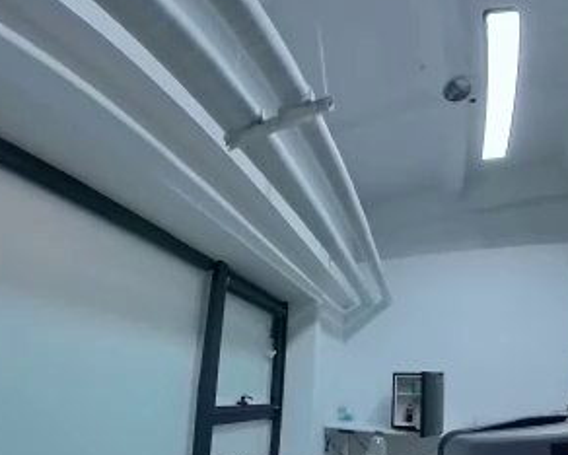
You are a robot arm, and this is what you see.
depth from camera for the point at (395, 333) 9.5ft
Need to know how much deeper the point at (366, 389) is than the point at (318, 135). 5.0ft
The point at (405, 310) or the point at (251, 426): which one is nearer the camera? the point at (251, 426)
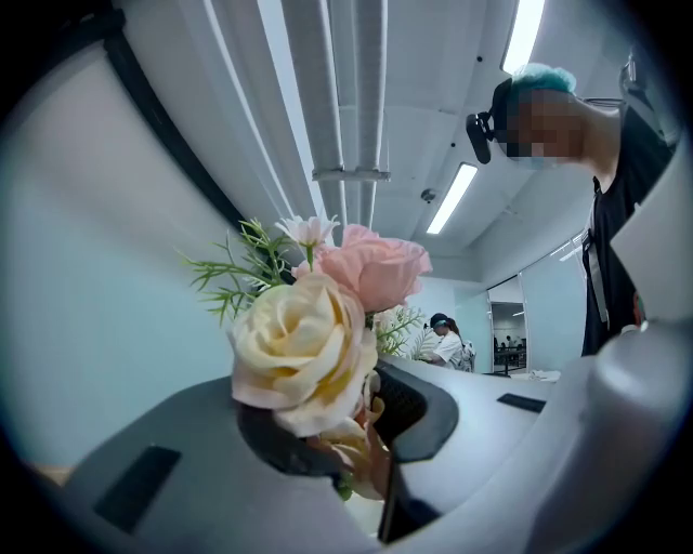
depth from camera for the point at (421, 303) 10.2ft
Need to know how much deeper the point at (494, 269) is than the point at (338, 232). 4.7ft
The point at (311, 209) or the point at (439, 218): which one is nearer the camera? the point at (311, 209)
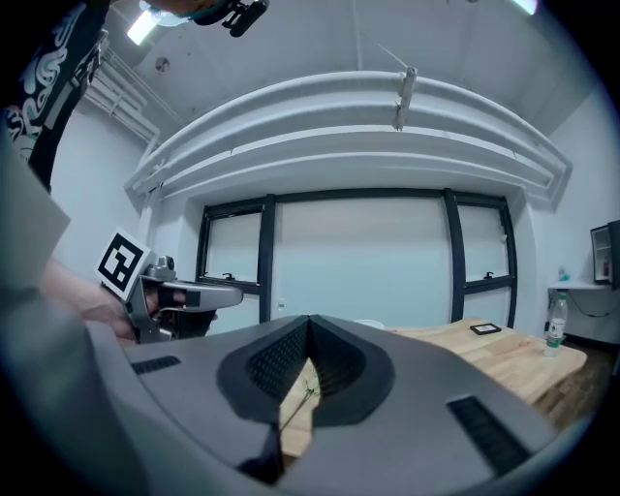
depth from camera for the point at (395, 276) 3.6ft
